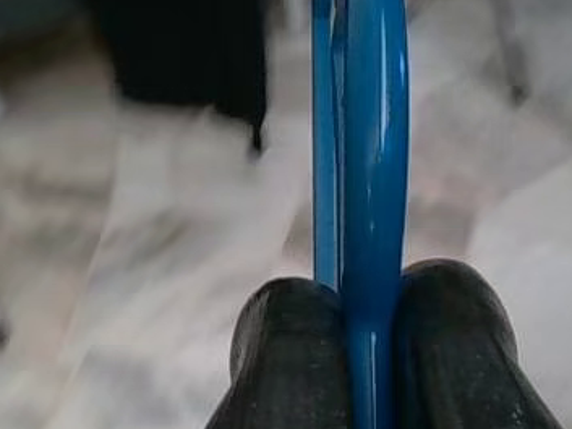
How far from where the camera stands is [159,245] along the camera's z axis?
45.18 inches

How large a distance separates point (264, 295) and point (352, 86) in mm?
30

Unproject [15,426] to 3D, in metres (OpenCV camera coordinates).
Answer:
(-0.383, 0.301, 0.926)

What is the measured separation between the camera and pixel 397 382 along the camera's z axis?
7.4 cm

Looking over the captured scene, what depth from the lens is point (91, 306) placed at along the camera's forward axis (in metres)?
1.067

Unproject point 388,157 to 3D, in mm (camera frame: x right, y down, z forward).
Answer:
(13, -7, 85)

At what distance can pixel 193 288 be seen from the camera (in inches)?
42.11

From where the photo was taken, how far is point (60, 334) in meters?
1.034

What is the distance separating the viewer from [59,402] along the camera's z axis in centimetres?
94.8

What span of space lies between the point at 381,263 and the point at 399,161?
1.3 cm

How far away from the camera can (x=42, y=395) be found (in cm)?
95.8

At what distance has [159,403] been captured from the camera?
3.050 feet

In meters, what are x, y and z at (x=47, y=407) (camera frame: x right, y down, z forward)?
(-0.343, 0.279, 0.944)

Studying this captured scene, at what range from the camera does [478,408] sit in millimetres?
61

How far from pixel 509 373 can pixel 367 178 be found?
31 millimetres

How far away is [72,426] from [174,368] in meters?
0.161
